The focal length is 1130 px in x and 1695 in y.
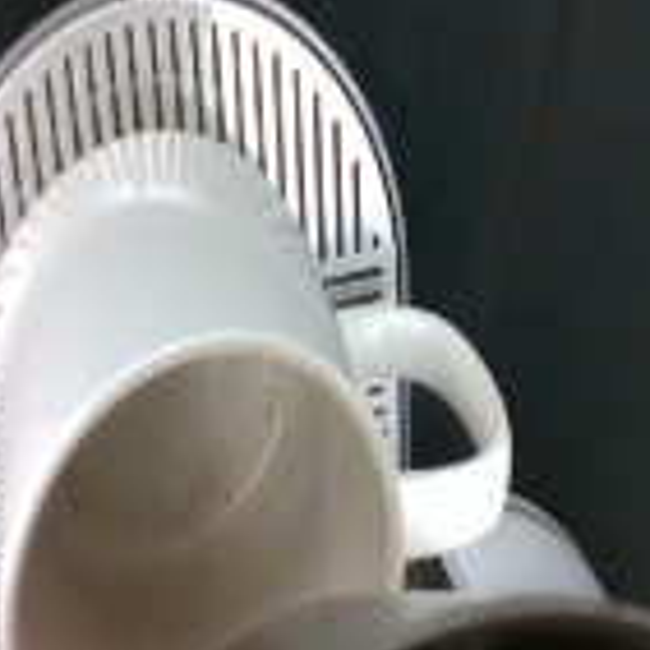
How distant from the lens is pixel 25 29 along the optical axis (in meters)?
0.320

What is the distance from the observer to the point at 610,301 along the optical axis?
0.404 meters

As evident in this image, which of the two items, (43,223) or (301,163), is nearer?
(43,223)

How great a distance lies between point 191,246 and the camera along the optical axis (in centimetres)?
27.8

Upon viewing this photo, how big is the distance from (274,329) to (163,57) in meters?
0.085

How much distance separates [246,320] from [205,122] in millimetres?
81

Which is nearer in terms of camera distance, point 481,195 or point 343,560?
point 343,560

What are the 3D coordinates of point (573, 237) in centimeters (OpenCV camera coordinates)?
(8.5, -2.0, 39.2)

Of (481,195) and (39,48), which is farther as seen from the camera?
(481,195)

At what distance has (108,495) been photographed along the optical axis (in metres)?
0.336

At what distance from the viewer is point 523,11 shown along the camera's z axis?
362 mm

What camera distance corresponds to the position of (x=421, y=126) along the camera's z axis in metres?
0.363

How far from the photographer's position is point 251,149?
32.5 centimetres

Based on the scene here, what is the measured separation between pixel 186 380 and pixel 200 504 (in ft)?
0.089

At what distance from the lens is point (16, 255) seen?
0.985 feet

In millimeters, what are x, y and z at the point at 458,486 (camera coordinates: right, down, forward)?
(33, 27, 282)

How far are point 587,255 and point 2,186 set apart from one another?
0.655ft

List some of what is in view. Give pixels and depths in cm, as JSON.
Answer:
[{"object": "drip tray", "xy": [163, 66], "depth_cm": 31.0}, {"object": "mug", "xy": [195, 541], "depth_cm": 34.4}]
